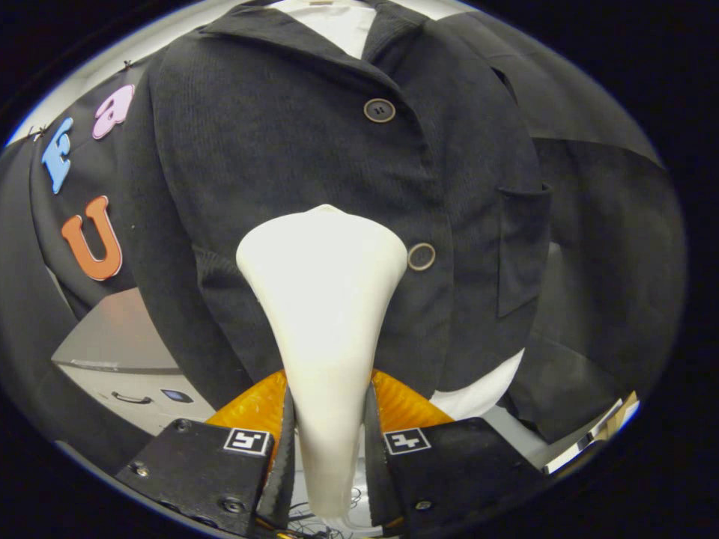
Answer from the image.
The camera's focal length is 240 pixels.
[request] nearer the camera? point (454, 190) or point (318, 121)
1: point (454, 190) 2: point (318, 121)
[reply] 2
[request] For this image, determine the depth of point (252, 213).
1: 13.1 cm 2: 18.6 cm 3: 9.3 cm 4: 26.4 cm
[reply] 1
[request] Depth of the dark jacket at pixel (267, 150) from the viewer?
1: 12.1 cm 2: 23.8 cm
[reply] 1
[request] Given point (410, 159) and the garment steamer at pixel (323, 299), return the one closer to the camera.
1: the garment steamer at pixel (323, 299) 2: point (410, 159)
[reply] 1
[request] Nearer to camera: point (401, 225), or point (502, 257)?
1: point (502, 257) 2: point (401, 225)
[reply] 2
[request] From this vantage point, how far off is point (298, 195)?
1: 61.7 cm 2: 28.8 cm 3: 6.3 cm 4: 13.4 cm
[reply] 4
